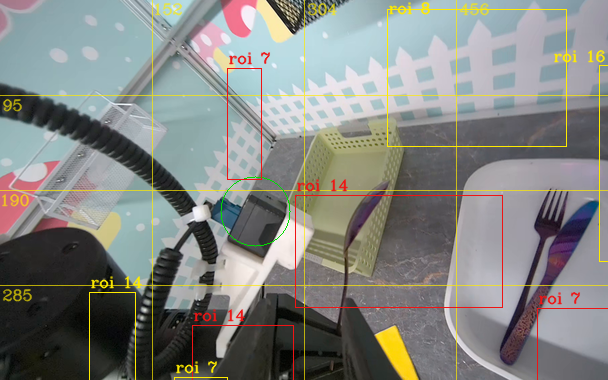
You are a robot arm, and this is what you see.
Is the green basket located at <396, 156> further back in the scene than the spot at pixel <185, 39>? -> no
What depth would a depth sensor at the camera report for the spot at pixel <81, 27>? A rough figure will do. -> ~532 mm
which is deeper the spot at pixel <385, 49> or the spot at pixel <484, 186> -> the spot at pixel <385, 49>
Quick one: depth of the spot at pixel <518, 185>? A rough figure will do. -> ~344 mm
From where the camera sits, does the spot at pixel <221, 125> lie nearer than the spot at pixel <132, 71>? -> no
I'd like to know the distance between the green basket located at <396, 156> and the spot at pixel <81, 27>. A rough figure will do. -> ~776 mm
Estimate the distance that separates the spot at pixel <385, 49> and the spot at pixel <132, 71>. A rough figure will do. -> ~643 mm
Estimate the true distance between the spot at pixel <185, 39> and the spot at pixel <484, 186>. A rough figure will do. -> ~800 mm
